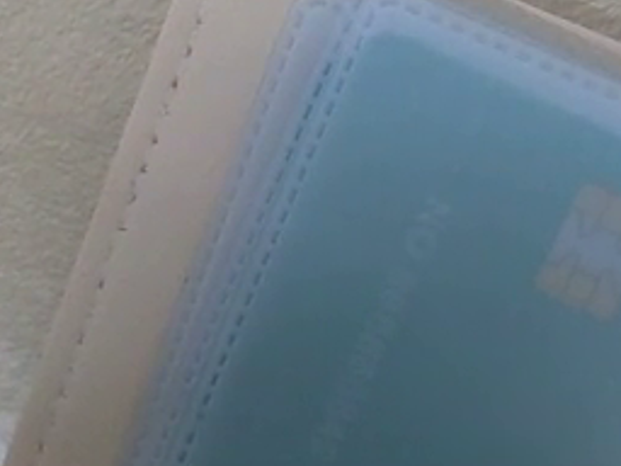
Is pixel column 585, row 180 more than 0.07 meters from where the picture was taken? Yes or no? Yes.
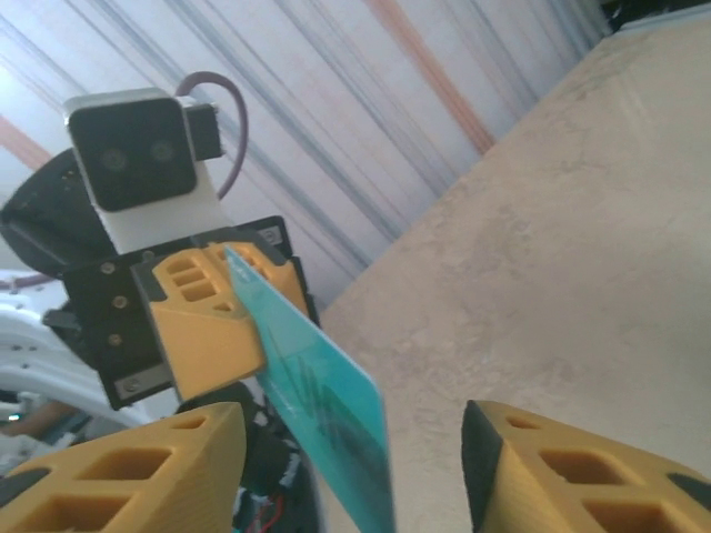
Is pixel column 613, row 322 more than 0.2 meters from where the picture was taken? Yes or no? Yes.
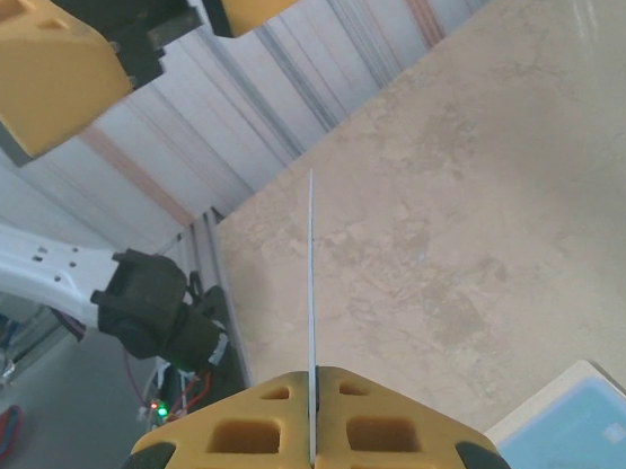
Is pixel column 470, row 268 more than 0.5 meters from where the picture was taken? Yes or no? No.
